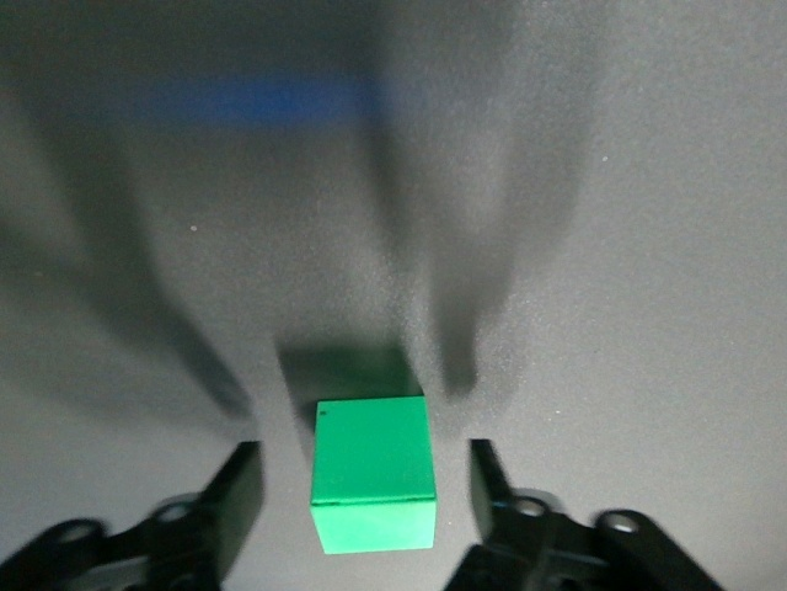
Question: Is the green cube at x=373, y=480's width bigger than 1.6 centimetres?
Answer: Yes.

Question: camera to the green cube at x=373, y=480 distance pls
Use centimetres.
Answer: 13.2

